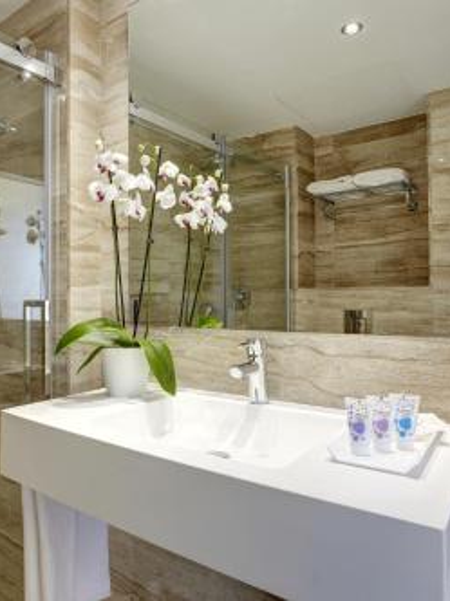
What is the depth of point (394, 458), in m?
0.788
